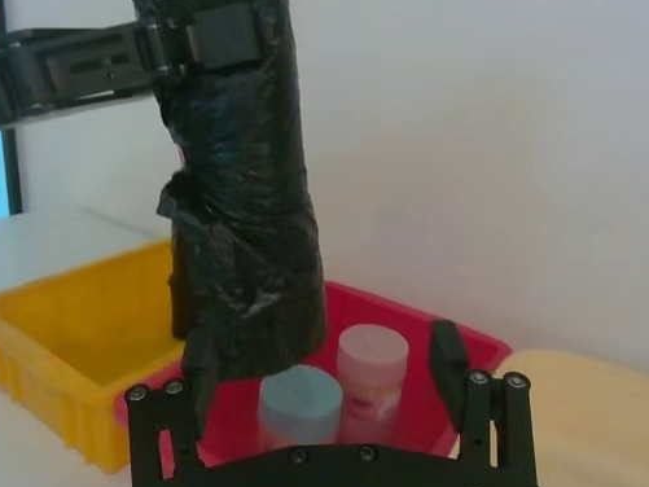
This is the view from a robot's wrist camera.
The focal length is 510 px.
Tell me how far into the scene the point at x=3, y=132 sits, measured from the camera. 85.3cm
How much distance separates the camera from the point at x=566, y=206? 42.8cm
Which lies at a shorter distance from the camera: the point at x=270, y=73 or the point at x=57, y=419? the point at x=270, y=73
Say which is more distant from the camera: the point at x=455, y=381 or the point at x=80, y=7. the point at x=80, y=7
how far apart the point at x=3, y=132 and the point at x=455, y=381 95.2cm
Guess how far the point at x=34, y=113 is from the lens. 15.8cm
